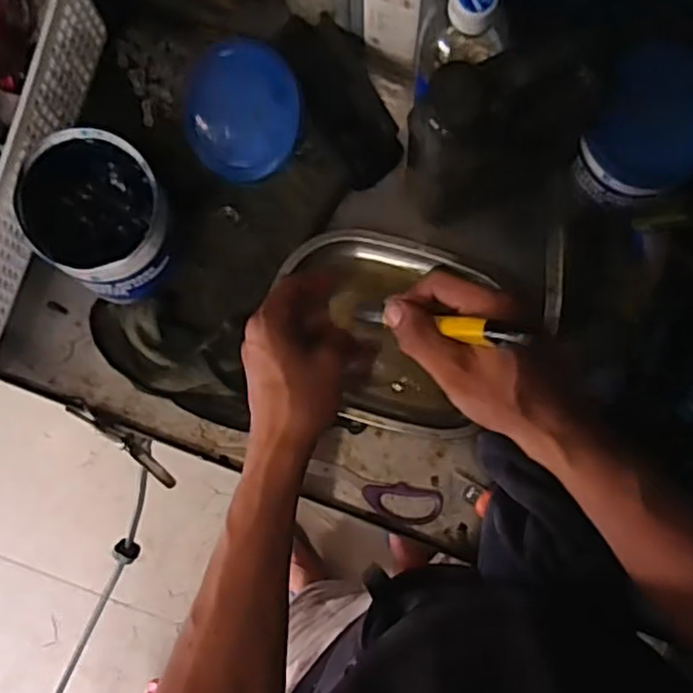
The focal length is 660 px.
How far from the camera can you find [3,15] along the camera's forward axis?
0.578 meters

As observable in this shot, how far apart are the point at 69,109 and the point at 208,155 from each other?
0.350 feet

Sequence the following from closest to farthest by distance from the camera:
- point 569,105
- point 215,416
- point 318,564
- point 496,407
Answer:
point 496,407 → point 569,105 → point 215,416 → point 318,564

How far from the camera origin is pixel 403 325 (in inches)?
16.96

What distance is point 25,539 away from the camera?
1.432m

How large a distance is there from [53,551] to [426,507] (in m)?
1.152

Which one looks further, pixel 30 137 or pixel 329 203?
pixel 329 203

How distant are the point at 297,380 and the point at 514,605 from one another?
0.694 feet

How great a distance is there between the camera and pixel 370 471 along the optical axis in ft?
1.890

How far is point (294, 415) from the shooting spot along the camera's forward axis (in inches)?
17.53

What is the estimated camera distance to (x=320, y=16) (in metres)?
0.597

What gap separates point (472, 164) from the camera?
1.554 feet

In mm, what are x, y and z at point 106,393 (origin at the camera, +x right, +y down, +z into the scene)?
(-207, 48, 598)

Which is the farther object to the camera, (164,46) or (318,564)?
(318,564)

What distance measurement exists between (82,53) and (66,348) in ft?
0.752

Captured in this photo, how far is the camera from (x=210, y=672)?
382mm

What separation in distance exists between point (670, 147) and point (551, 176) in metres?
0.097

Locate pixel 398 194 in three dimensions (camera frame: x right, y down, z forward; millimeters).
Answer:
(49, -125, 616)

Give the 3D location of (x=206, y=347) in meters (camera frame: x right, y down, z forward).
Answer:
(-0.112, 0.008, 0.564)

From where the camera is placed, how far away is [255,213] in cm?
60.7

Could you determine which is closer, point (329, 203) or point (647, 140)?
point (647, 140)

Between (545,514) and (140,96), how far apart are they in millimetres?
486

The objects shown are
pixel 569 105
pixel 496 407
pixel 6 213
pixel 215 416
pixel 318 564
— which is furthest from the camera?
pixel 318 564
